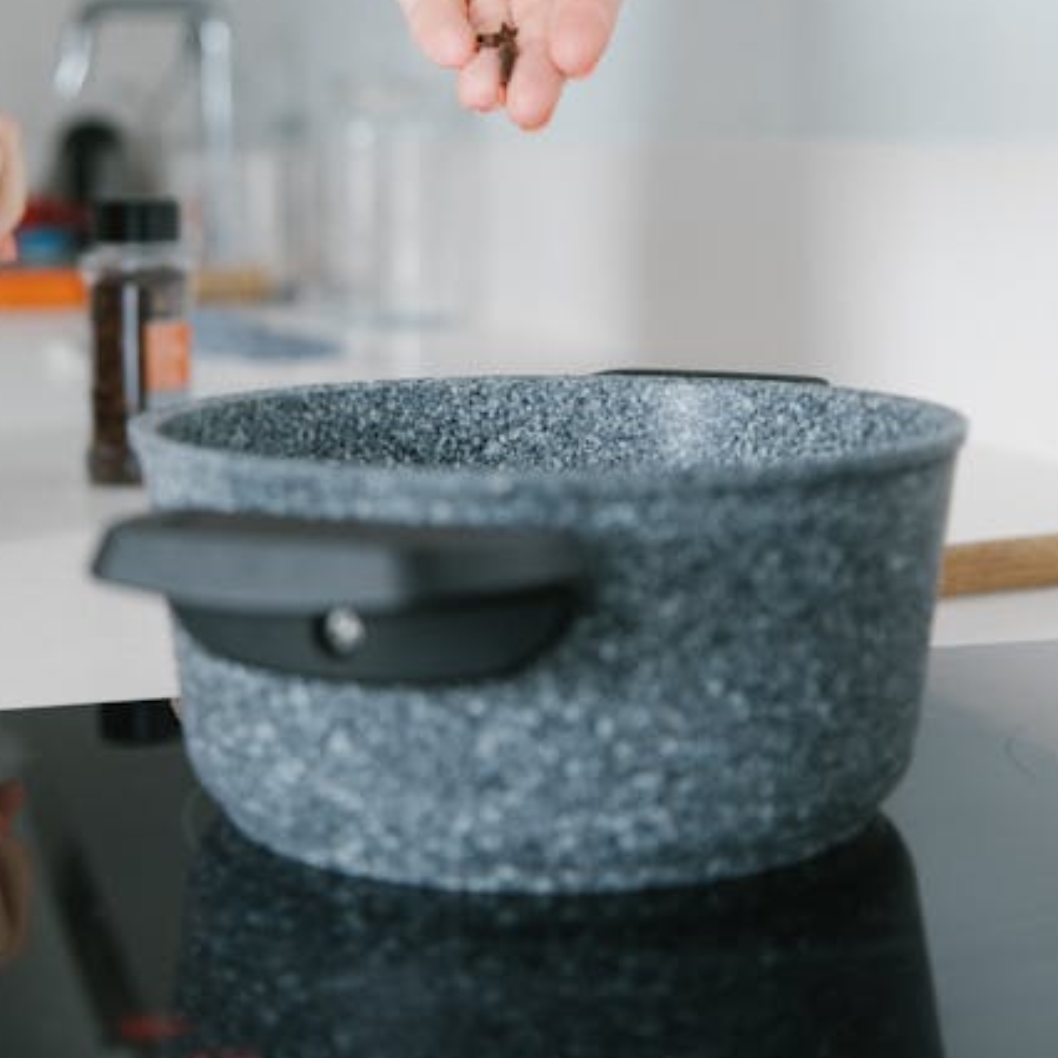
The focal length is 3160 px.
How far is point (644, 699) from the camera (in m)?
0.896
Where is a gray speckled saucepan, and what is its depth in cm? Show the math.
Location: (550, 619)
Opposite edges: (95, 567), (930, 619)
Size in the image = √((930 - 95)² + (619 - 567)²) = 837 px
Physical size ≈ 23.9 cm
Depth = focal length × physical size / size in the image = 3160 × 23.9 / 837 = 90.2 cm
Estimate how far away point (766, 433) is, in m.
1.095
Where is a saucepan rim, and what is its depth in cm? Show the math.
Location: (599, 478)
Opposite edges: (137, 433), (957, 448)
Size in the image = √((957 - 137)² + (448 - 433)²) = 820 px
Physical size ≈ 23.3 cm
Depth = focal length × physical size / size in the image = 3160 × 23.3 / 820 = 89.8 cm
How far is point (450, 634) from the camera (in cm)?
86.6
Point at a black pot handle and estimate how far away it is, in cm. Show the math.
Location: (356, 589)
Opposite edges: (93, 569), (574, 609)
Size in the image = √((574 - 93)² + (609 - 569)²) = 483 px
Physical size ≈ 13.2 cm
Depth = focal length × physical size / size in the image = 3160 × 13.2 / 483 = 86.4 cm
